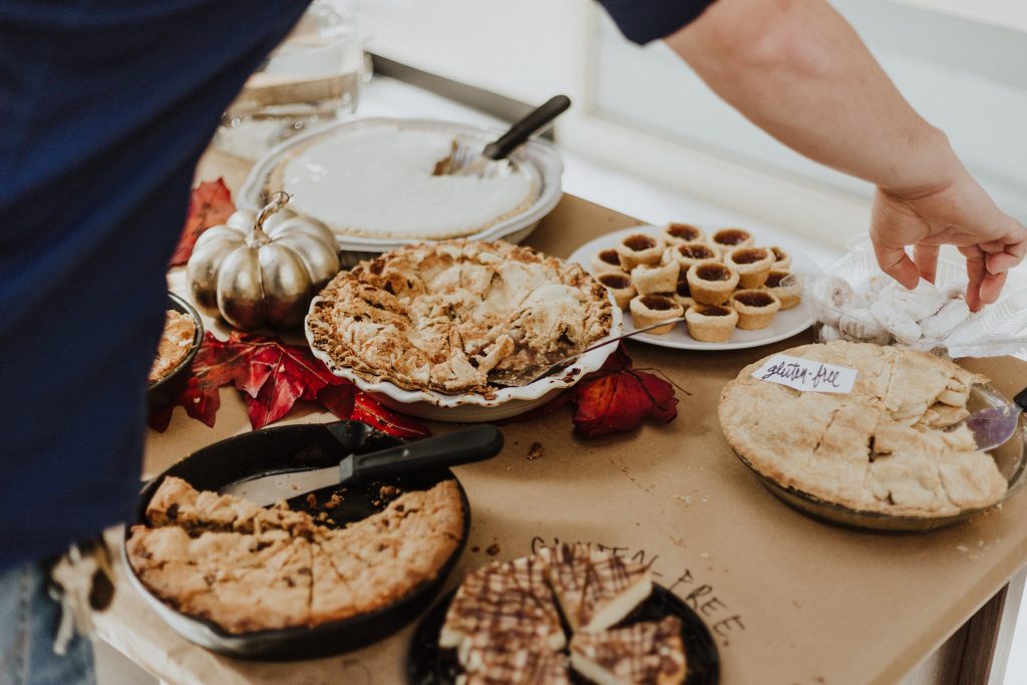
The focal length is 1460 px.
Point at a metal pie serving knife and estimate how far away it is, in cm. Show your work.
Location: (375, 464)
Edges: (221, 493), (502, 437)
Span in the image = √((502 - 221)² + (493 - 437)²) = 287 px
Physical span ≈ 19.6 cm
Depth = focal length × physical span / span in the image = 1460 × 19.6 / 287 = 99.7 cm
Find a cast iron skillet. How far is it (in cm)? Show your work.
Location: (353, 507)
Edges: (267, 430), (338, 652)
Span in the image = √((338 - 267)² + (652 - 430)²) = 233 px
Physical span ≈ 16.4 cm
Depth = focal length × physical span / span in the image = 1460 × 16.4 / 233 = 102.8 cm
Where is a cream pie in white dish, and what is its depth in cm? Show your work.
Location: (398, 186)
Edges: (271, 174), (534, 201)
Span in the image = √((534 - 271)² + (201 - 174)²) = 264 px
Physical span ≈ 26.5 cm
Depth = focal length × physical span / span in the image = 1460 × 26.5 / 264 = 146.6 cm
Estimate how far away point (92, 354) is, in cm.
82.5
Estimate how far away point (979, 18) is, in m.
1.926
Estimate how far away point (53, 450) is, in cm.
83.3
